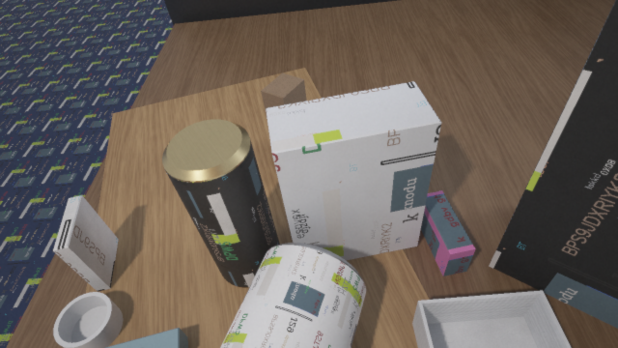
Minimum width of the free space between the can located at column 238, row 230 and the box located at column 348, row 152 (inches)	0.5
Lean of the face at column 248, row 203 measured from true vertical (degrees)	0
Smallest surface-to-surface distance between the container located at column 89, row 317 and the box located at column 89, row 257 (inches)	0.5
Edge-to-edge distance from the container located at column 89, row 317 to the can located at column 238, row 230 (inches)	3.2
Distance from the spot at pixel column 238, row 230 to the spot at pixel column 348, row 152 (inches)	3.4
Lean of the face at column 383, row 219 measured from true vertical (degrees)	0
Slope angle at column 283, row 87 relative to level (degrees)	0
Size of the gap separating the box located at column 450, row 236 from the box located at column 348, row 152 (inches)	0.4
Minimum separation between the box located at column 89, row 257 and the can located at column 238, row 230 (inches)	3.6
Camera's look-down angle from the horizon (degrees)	46
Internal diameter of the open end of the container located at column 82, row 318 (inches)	1.4
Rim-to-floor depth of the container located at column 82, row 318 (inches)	0.7
